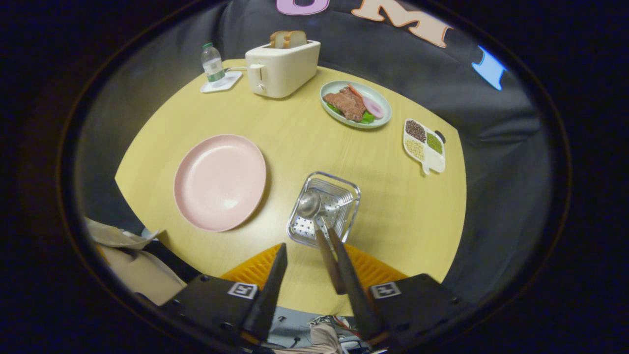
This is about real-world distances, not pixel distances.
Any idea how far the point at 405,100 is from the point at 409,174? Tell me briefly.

About 37.1 cm apart.

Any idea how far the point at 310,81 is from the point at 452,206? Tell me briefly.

About 64.1 cm apart.

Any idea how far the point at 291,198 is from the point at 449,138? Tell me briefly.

About 62.6 cm apart.

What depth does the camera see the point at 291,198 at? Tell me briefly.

It's 30.9 cm away.

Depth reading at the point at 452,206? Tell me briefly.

About 36.2 cm.

